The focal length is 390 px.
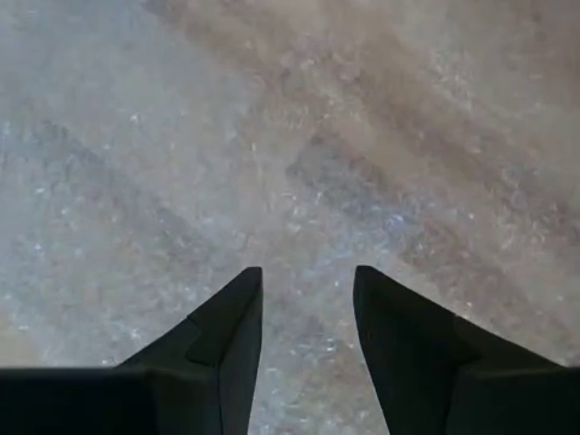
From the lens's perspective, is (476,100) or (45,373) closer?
(45,373)

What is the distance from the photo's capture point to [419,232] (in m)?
0.165

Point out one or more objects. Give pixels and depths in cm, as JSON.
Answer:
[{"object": "bubble wrap", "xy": [251, 144], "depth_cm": 17.0}]

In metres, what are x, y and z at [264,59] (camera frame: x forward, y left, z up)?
(0.174, 0.012, 0.070)

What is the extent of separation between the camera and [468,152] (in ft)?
0.555

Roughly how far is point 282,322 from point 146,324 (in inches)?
2.24

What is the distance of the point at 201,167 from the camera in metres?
0.169

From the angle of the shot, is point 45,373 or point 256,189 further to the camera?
point 256,189

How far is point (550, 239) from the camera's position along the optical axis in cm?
16.5

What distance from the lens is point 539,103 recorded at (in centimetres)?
17.1

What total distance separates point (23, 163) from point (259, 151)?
4.14 inches

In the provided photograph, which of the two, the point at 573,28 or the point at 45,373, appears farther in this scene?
the point at 573,28

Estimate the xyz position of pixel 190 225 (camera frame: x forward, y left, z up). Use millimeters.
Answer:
(166, 43, -3)

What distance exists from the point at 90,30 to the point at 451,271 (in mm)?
192

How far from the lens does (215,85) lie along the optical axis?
0.173 m

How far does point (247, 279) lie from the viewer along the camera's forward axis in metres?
0.093

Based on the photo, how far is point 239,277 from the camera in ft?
0.303

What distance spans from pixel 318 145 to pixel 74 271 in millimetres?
118
